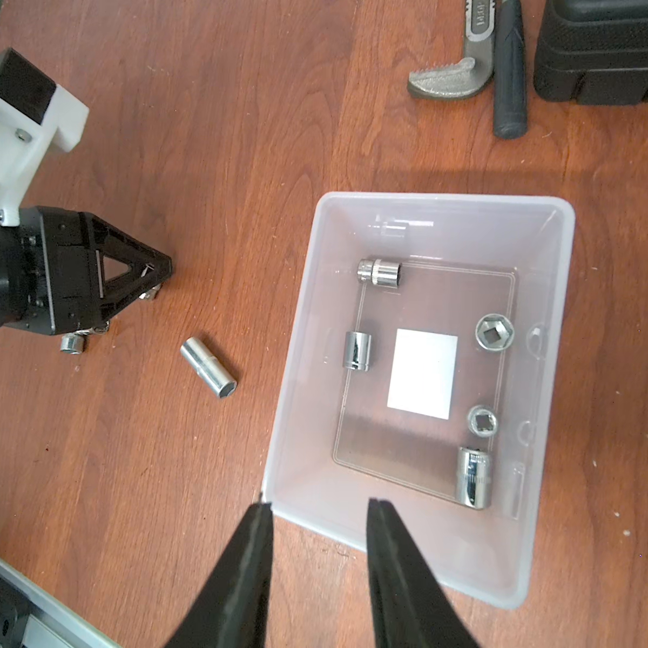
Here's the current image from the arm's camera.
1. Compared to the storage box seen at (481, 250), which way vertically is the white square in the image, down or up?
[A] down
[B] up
A
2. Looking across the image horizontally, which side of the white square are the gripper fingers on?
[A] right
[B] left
B
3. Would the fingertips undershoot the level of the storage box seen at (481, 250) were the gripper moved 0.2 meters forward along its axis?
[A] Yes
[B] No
B
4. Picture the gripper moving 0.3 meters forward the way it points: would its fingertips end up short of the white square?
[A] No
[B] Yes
A
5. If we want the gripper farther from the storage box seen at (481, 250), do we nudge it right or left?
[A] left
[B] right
A
